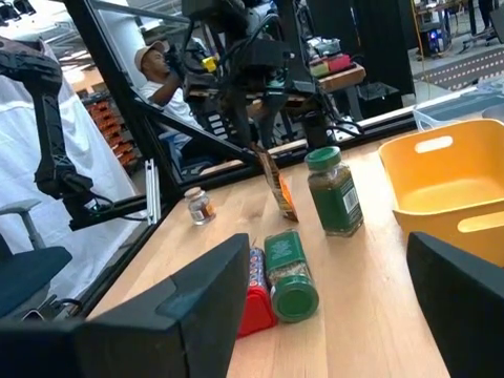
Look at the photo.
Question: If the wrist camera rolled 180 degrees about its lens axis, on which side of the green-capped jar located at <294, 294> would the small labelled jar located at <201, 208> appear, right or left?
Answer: Right.

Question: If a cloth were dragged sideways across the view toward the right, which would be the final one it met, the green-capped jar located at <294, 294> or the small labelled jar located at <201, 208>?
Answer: The green-capped jar.

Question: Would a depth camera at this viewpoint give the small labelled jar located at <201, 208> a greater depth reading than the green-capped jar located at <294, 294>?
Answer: Yes.

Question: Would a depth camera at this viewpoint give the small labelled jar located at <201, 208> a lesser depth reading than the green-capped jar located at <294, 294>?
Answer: No.

